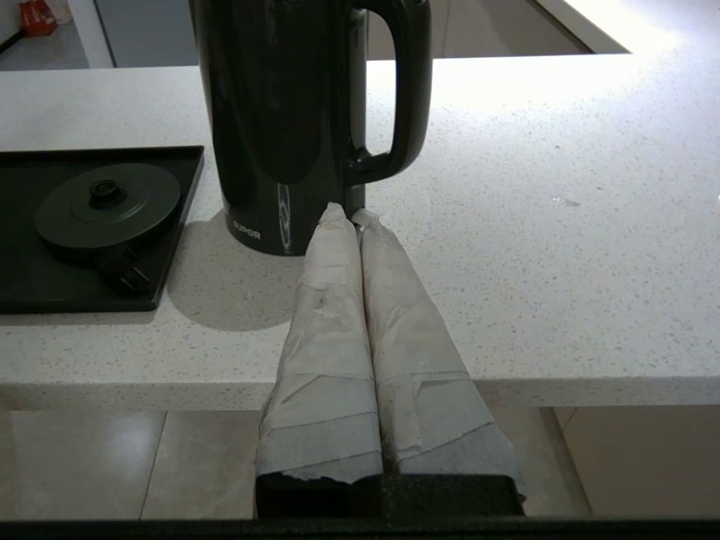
1. In this picture, how far from the camera is point (536, 252)? Tell me briefly.
Depth: 44.0 cm.
2. Depth reading at point (157, 258)? Tell me briefly.
Its depth is about 41.0 cm.
3. How far is point (148, 42) from where the picture was taken? Tell me briefly.
181.9 cm or so.
4. Does point (625, 456) appear deeper in the image than point (481, 366)?
Yes.
5. Given point (479, 271) and point (214, 466), return the one closer to the camera. Tell me briefly.
point (479, 271)
